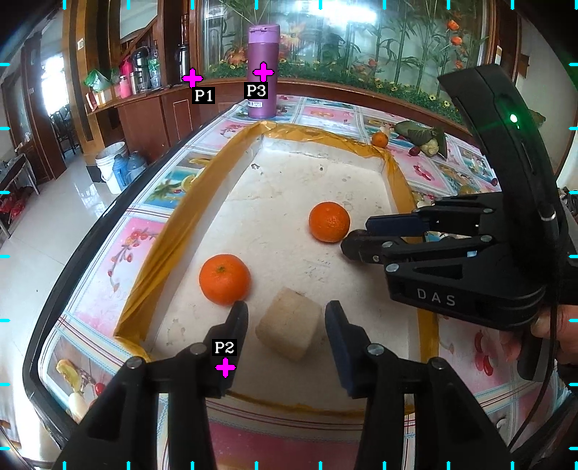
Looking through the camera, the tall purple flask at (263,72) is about 33.8 cm away.
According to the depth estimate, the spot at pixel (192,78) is 100.0 cm from the camera.
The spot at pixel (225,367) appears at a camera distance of 7.0 cm.
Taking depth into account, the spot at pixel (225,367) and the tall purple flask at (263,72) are 47.6 cm apart.
